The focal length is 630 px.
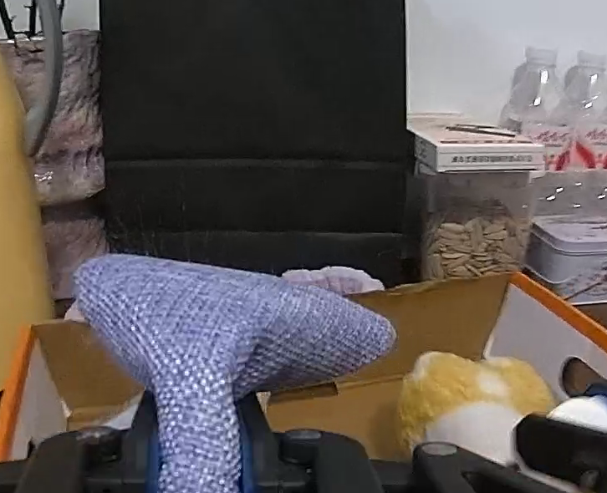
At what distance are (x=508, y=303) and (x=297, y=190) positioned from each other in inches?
7.80

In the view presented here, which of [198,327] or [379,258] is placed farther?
[379,258]

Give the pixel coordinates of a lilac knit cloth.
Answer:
(224, 332)

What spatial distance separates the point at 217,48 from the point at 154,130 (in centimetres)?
8.7

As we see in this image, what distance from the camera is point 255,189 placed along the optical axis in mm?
518

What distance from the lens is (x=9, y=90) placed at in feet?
1.227

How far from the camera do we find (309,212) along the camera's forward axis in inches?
20.66

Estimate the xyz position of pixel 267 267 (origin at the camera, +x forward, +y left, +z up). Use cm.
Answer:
(53.5, 3.0, -1.8)

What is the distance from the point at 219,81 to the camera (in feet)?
1.614

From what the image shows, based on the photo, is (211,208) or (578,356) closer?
(578,356)

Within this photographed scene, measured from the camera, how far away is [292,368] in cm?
15.1

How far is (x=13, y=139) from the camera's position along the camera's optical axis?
0.369 m

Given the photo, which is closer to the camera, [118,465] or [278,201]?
[118,465]

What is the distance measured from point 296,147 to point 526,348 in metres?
0.242

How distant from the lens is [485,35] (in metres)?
0.595

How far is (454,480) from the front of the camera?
9.0 centimetres

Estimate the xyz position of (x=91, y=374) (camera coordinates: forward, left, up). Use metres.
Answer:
(0.360, 0.129, -0.079)

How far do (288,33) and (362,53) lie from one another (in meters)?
0.062
